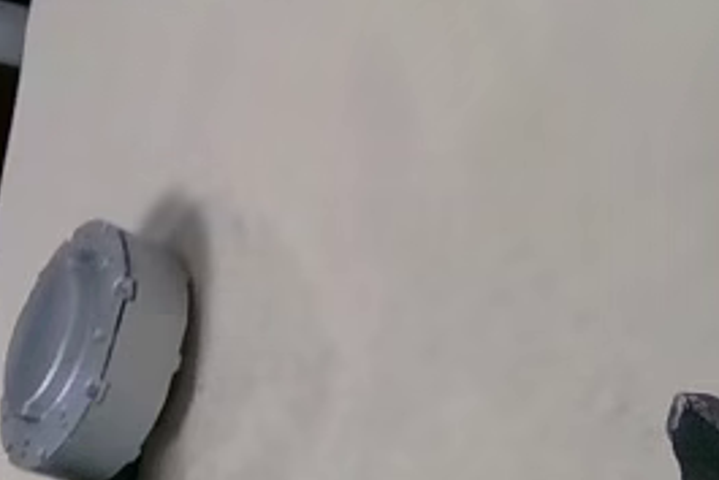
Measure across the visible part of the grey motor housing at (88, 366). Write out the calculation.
Physical size ≈ 8.4 cm
Edges: (48, 472), (139, 237)
Size in pixels = √((139 - 48)² + (472 - 237)²) = 252 px
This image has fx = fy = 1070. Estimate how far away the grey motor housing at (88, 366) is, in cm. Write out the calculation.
Depth = focal length × physical size / size in pixels = 1070 × 8.4 / 252 = 35.7 cm
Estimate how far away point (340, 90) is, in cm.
26.9
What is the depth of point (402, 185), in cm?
23.6
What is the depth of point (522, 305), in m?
0.195
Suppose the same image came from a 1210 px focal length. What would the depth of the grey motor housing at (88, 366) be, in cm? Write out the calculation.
Depth = focal length × physical size / size in pixels = 1210 × 8.4 / 252 = 40.3 cm
